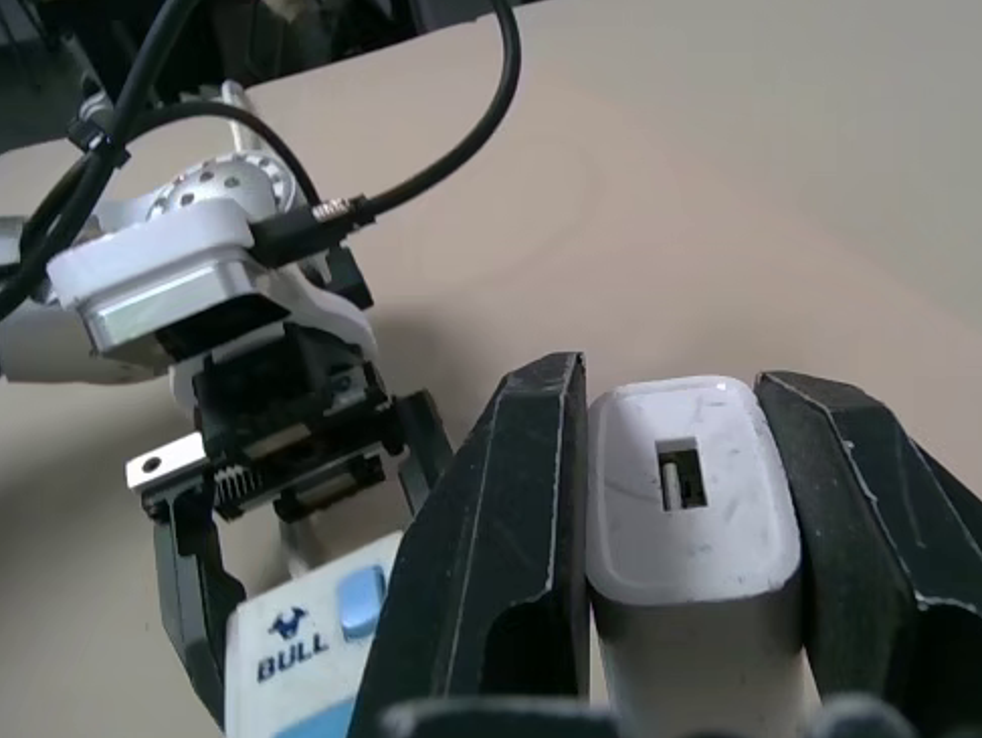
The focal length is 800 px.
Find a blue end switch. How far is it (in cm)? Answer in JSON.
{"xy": [360, 593], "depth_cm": 21.6}
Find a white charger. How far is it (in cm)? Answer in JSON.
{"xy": [692, 524], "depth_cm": 8.0}
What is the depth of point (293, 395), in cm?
23.9
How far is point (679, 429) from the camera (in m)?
0.091
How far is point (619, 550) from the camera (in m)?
0.079
